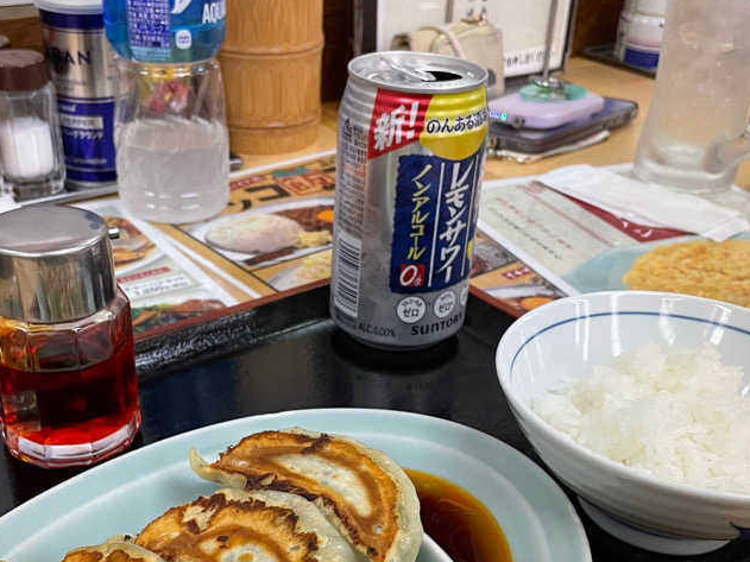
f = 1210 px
### Tell me how far into the scene the spot at (383, 319) sits, measured from the camera. No need to be exact. Use a full sentence.
From where the picture was taken, the spot at (383, 319) is about 526mm away.

### Tell me how far into the scene the glass condiment jar near (57, 336) sits, measured from the camera. No need to be exact. Use a full sentence.
From where the picture was taken, the glass condiment jar near (57, 336) is about 440mm away.

### Tell me how far into the scene the white tissue paper sits, measured from the camera. No need to be exact. Use a full sentence.
From where the picture was taken, the white tissue paper is about 723mm away.

### Tell me how far into the scene the silver canned drink near (405, 197) sits, measured from the camera. No need to be exact. Use a full sentence.
From where the picture was taken, the silver canned drink near (405, 197) is about 495mm away.

### Tell me how far into the scene the spot at (693, 365) sits, measured from the camera. No need to be exact. Use a full sentence.
From where the picture was taken, the spot at (693, 365) is about 464mm away.

### Tell me how far into the scene the spot at (377, 103) sits, measured from the camera. No need to be exact. Use a full sentence.
From where the picture was taken, the spot at (377, 103) is about 482mm away.

